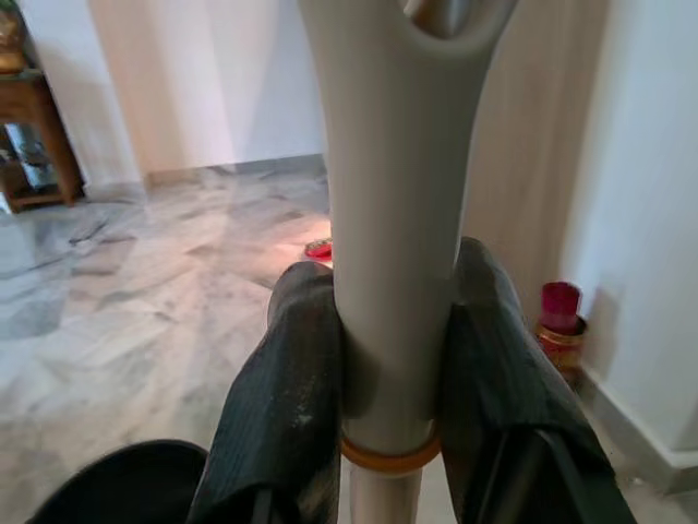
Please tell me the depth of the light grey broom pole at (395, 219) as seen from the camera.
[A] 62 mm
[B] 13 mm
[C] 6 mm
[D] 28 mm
[A]
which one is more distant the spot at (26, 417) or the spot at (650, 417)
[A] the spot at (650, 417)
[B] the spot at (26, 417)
[B]
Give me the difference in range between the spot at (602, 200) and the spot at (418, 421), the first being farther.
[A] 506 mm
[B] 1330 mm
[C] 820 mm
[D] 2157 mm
[C]
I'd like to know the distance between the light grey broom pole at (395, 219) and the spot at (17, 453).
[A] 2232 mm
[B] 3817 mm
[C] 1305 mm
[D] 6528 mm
[C]
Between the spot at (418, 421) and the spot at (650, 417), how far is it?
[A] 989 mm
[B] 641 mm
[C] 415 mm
[A]
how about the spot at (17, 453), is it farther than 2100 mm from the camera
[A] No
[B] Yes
[A]
